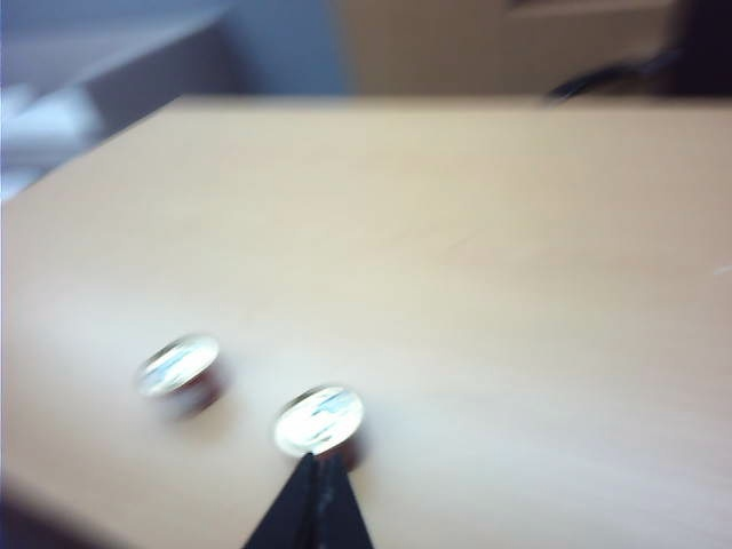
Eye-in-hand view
Q: Does point x=375, y=20 appear deeper in the image than point x=326, y=22?
A: No.
Q: Less than 0.2 m between the lens and point x=553, y=403?
A: No.
Q: how far away is point x=196, y=325 from the camera in this shot
A: The distance between the lens and point x=196, y=325 is 0.532 m.
Q: Which has the larger depth value, point x=705, y=287 or point x=452, y=459?
A: Between point x=705, y=287 and point x=452, y=459, the more distant from the lens is point x=705, y=287.
